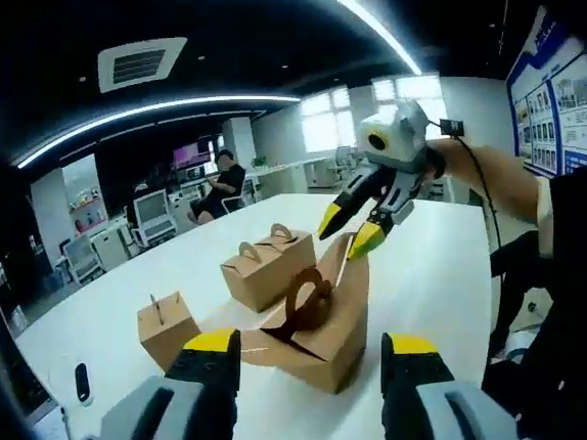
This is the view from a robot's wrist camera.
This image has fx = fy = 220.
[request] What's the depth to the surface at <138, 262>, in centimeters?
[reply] Roughly 73.7 centimeters.
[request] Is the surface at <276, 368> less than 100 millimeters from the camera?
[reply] No
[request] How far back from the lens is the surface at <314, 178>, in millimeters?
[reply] I'd estimate 5191 millimeters.
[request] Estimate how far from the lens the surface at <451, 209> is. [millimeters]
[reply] That's 663 millimeters.
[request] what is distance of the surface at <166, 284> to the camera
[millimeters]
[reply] Roughly 527 millimeters from the viewpoint.
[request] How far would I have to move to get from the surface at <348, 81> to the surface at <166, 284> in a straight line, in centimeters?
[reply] My estimate is 510.3 centimeters.
